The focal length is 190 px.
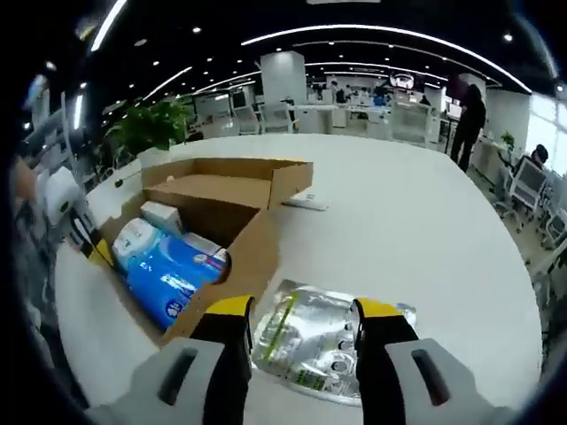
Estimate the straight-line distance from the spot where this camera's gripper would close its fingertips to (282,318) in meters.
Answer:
0.076

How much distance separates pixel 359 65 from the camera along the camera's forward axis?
12.162ft

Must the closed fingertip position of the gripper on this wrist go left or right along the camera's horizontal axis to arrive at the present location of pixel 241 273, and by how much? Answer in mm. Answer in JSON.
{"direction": "left", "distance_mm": 62}

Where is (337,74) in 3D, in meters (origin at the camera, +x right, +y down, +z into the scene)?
(1.089, -3.952, 4.045)

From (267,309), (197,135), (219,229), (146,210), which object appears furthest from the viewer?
(197,135)

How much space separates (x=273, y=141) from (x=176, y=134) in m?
0.423

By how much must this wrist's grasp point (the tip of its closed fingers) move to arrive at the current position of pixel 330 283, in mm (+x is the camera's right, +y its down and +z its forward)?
(26, 24, 80)

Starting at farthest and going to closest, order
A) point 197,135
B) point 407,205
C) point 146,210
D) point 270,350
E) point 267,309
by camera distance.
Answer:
point 197,135 > point 407,205 > point 146,210 > point 267,309 > point 270,350

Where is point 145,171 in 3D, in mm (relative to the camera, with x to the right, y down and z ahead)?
(-304, -89, 273)

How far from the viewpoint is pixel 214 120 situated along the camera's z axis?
454.0 cm

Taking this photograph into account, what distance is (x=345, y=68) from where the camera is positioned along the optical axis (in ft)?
12.748

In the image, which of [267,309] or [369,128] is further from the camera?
[369,128]

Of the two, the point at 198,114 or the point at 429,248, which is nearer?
the point at 429,248

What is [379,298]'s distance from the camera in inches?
7.23

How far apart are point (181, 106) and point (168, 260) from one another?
0.691 m

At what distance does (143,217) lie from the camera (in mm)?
269

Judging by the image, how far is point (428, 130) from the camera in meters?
1.486

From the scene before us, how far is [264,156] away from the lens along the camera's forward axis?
604mm

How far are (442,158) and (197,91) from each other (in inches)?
240.48

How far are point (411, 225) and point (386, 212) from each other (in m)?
0.052

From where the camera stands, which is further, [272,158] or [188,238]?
[272,158]

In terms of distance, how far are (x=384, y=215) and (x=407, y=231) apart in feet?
0.173

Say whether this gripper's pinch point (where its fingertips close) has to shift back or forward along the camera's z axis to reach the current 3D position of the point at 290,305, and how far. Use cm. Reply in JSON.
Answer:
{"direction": "forward", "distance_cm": 6.1}

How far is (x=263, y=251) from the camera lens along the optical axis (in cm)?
19.0

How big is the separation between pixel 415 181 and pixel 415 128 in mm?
1714

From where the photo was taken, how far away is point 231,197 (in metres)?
0.214

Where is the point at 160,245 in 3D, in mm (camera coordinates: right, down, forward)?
(-176, 38, 191)
